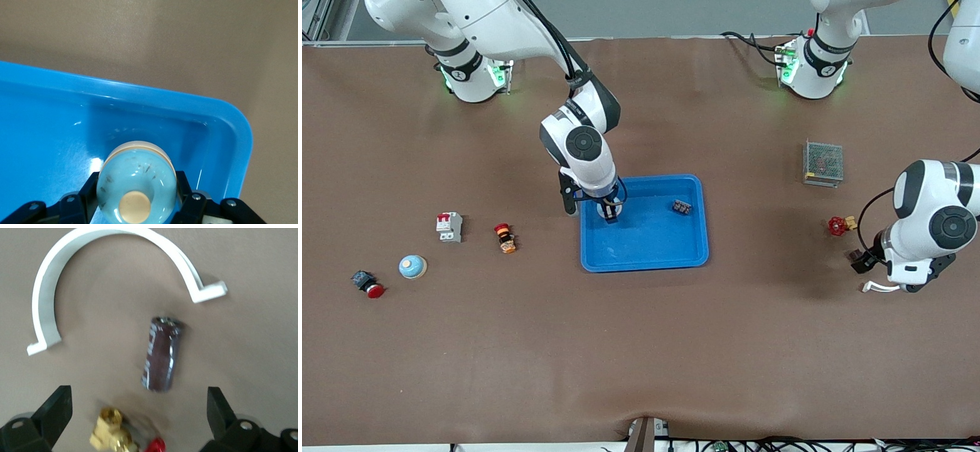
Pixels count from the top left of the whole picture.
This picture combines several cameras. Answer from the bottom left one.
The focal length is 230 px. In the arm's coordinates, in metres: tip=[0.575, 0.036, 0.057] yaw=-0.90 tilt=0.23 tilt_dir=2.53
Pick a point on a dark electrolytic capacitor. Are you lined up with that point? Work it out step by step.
Dark electrolytic capacitor: at (162, 353)
Going straight down, the gripper lands at: (151, 377)
Error right in the picture ~ 0.009 m
Error up in the picture ~ 0.023 m
Picture right, in the arm's axes = (cos(yaw), sin(yaw)) = (cos(-0.90), sin(-0.90)) = (0.622, -0.783)
Picture up, in the arm's axes = (-sin(yaw), cos(yaw)) = (0.783, 0.622)
Move = error right * picture right + error up * picture up = 0.009 * (0.622, -0.783) + 0.023 * (0.783, 0.622) = (0.024, 0.007) m
Target = tip + move = (0.575, 0.036) + (0.024, 0.007) = (0.599, 0.043) m
Distance to move = sqrt(0.024**2 + 0.007**2) = 0.025 m
Lined up (within 0.02 m)? 0.025 >= 0.02, so no
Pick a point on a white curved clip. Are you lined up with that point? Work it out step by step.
White curved clip: at (76, 240)
Going straight down, the gripper lands at: (151, 377)
Error right in the picture ~ -0.067 m
Error up in the picture ~ 0.120 m
Picture right, in the arm's axes = (cos(yaw), sin(yaw)) = (cos(-0.90), sin(-0.90)) = (0.622, -0.783)
Picture up, in the arm's axes = (-sin(yaw), cos(yaw)) = (0.783, 0.622)
Move = error right * picture right + error up * picture up = -0.067 * (0.622, -0.783) + 0.120 * (0.783, 0.622) = (0.052, 0.127) m
Target = tip + move = (0.575, 0.036) + (0.052, 0.127) = (0.627, 0.163) m
Distance to move = sqrt(0.052**2 + 0.127**2) = 0.137 m
Lined up (within 0.02 m)? 0.137 >= 0.02, so no
